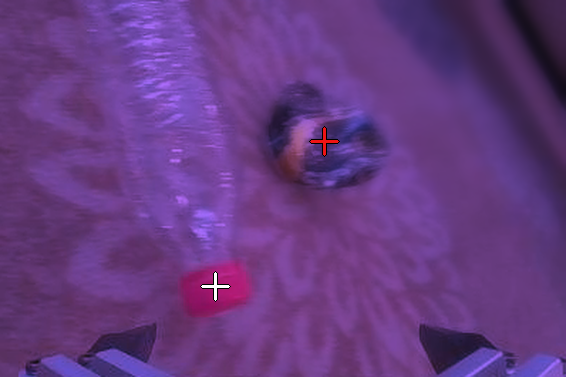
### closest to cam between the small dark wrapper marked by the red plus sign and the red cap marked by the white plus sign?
It looks like the red cap is nearer.

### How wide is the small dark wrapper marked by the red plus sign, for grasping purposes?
Looks like 0.087m.

